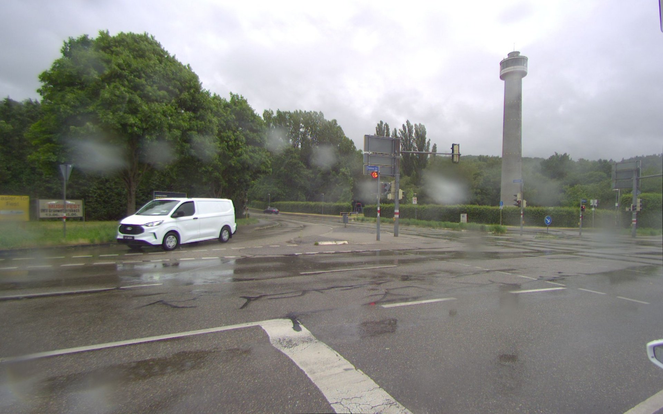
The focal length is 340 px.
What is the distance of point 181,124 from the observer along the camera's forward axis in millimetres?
20205

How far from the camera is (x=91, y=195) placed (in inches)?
1412

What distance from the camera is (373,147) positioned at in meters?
21.3

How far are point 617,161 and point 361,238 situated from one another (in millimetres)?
31316

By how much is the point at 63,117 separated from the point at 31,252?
32.3ft

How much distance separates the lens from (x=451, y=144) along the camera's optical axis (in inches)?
931

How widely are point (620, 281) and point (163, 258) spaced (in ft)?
44.3

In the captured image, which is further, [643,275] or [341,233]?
[341,233]

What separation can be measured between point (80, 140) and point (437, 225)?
3016 centimetres

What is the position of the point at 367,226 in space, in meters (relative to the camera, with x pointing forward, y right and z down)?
(25.35, 2.50, 1.25)

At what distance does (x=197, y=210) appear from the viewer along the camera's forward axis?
1432cm

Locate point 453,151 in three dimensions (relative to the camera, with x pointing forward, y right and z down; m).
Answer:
(23.54, 8.24, -3.87)

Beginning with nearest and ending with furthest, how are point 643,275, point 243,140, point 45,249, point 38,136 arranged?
1. point 643,275
2. point 45,249
3. point 38,136
4. point 243,140

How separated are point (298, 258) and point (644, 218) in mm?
43835

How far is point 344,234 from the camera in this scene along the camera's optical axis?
1903 cm

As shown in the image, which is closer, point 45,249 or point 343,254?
point 343,254

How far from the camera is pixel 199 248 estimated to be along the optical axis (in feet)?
41.0

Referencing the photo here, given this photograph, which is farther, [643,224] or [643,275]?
[643,224]

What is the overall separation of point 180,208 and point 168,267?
87.0 inches

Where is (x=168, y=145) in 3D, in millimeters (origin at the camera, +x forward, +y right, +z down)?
(19877, -9675, -3610)

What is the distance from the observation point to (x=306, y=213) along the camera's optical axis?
69820 millimetres

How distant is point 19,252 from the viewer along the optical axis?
11.6 meters

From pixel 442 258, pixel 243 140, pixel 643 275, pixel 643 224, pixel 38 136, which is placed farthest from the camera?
pixel 643 224
